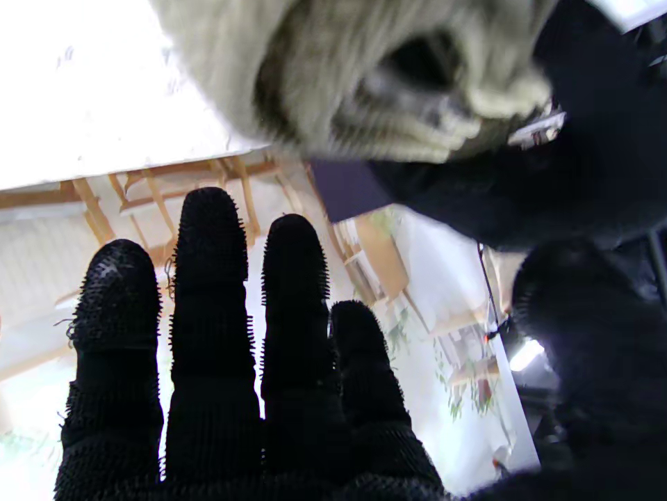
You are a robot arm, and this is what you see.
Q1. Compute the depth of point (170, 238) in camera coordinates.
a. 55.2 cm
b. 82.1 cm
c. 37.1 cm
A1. a

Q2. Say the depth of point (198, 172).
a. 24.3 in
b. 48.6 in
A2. a

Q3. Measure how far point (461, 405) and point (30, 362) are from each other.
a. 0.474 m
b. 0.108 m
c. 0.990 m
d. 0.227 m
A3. c

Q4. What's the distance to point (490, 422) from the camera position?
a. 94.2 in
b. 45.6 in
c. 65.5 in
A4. b

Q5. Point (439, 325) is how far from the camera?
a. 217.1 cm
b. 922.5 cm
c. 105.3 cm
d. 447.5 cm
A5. c

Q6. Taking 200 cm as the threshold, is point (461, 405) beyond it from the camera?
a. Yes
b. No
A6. b

